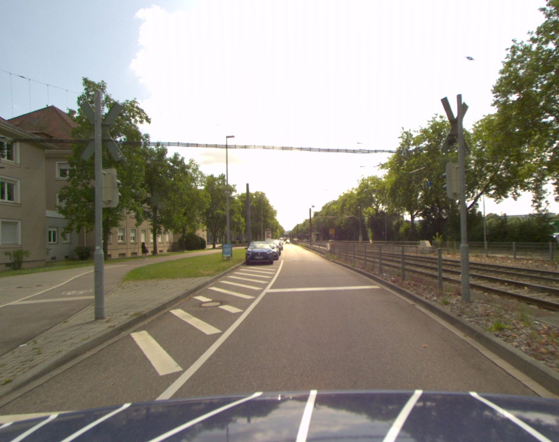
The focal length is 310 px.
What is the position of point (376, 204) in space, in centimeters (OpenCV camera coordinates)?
(2226, -359, 6854)

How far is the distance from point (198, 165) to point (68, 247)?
2226 cm

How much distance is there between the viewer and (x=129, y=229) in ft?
147

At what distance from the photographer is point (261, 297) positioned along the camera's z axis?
30.3ft

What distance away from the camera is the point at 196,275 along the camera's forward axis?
14332 millimetres

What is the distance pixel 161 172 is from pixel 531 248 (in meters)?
39.1

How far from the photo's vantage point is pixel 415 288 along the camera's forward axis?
8866mm

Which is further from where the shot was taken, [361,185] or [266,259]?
[361,185]

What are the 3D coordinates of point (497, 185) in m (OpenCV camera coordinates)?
(25.43, -4.16, 33.50)

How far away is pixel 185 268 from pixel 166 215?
23.5m

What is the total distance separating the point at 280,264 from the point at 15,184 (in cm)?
2064

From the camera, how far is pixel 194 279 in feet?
43.6

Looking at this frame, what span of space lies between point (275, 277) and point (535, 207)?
27.1 metres

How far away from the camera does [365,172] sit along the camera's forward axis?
16.9 m

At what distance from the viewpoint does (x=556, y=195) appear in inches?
1019

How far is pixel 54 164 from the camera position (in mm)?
37802

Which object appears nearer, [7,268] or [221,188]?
[7,268]

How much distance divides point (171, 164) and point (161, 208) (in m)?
6.97

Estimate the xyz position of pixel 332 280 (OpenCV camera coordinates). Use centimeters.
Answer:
(227, 251, 1276)

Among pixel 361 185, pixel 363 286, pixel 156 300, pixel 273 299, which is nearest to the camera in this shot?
pixel 273 299

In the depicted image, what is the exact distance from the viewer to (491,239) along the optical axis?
32.9 m

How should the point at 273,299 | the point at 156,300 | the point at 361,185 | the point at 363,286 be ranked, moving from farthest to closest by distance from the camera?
the point at 361,185, the point at 363,286, the point at 156,300, the point at 273,299

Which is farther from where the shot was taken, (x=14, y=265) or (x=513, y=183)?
(x=513, y=183)
